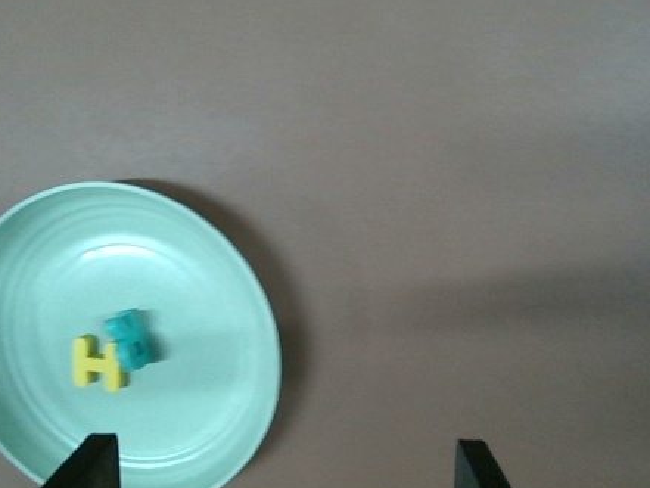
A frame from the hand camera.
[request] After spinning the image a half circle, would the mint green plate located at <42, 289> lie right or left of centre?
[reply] right
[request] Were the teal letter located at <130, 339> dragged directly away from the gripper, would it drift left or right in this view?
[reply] left
